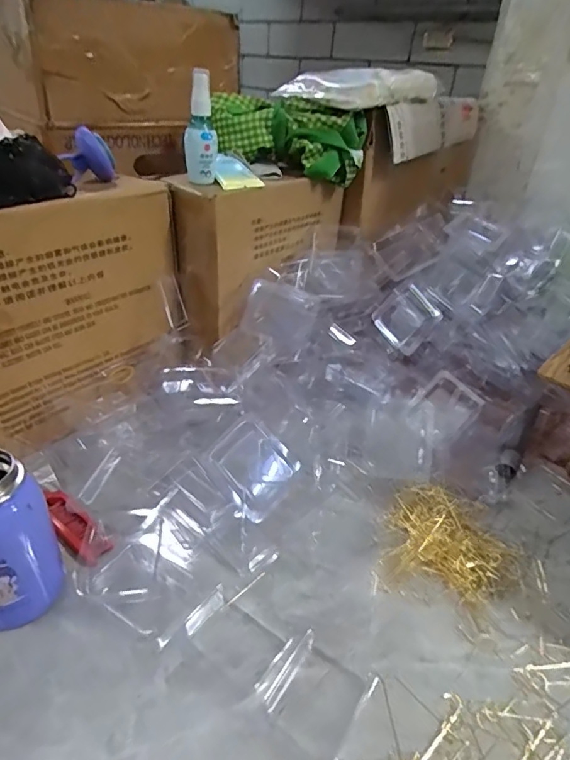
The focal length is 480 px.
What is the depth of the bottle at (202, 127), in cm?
57.5
